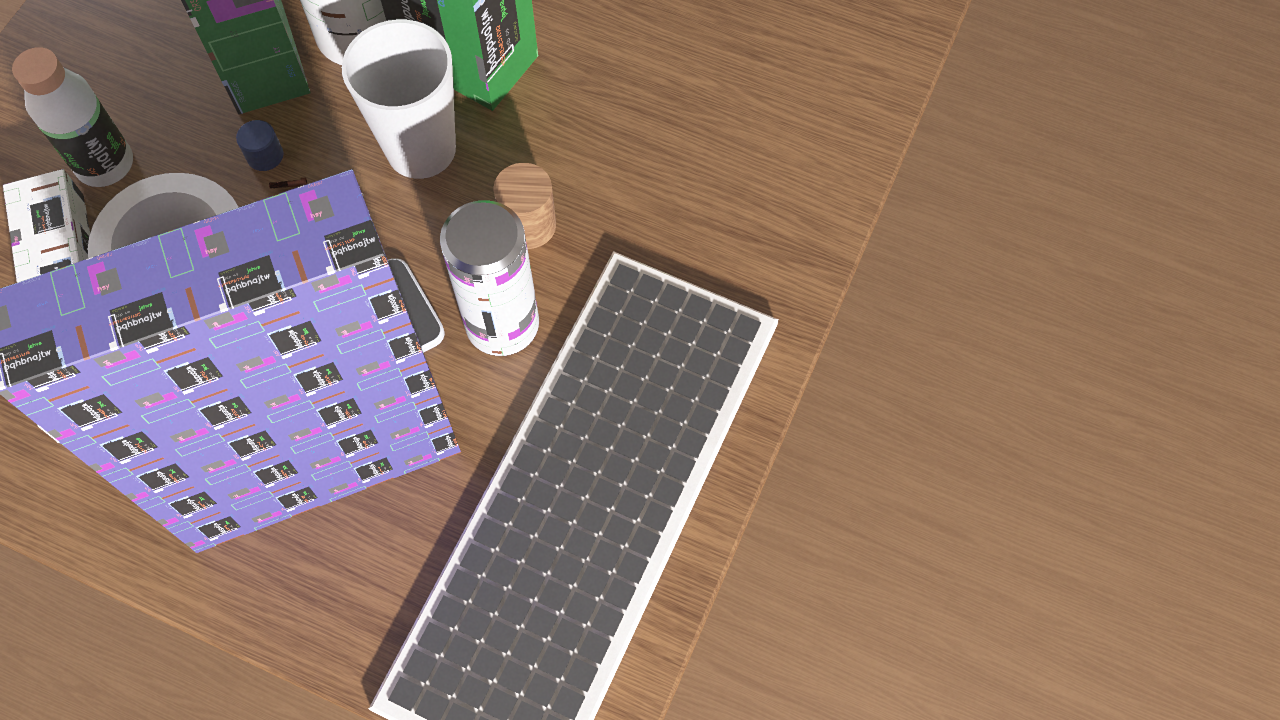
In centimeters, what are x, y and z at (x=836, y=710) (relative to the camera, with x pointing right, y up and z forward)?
(25.5, -45.5, 164.7)

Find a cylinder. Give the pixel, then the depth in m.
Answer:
(259, 145), 0.941 m

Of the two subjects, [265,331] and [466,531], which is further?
[466,531]

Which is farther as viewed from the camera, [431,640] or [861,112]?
[861,112]

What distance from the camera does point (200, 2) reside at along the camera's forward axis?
2.851ft

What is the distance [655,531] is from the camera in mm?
839

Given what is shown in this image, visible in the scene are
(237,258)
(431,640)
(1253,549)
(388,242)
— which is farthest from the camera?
(1253,549)

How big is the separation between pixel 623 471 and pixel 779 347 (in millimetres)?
150

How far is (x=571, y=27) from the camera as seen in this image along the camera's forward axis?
101.9 centimetres

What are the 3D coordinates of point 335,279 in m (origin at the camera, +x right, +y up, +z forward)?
(-0.147, 0.039, 0.613)

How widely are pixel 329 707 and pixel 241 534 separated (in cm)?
87.7

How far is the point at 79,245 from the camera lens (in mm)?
906

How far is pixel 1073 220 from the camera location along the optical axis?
6.355 ft

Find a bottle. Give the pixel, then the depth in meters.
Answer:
[72,118], 0.885 meters

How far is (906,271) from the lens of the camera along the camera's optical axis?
1.902 meters

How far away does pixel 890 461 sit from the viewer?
5.849ft

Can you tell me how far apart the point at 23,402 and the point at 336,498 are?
28.3 centimetres

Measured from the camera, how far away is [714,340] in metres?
0.891

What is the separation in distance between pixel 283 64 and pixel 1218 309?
57.58 inches
